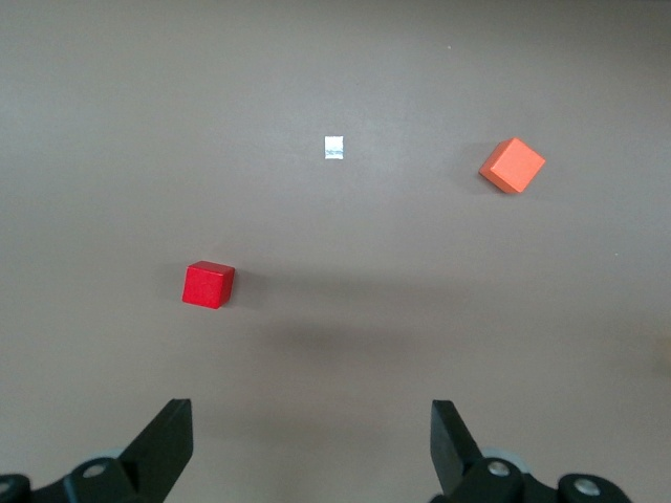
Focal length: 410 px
Prompt: Scanning the image from left to right, is the red cube at (208, 284) passed before the orange-red cube at (513, 165)?
Response: yes

Prompt: Measuring in pixels up from the bottom edge of the photo, is the red cube at (208, 284) at a greater height than the orange-red cube at (513, 165)?
Response: no

Prompt: Tallying items from right to left across the image, does the red cube at (208, 284) get tallied before the orange-red cube at (513, 165)?
Response: no

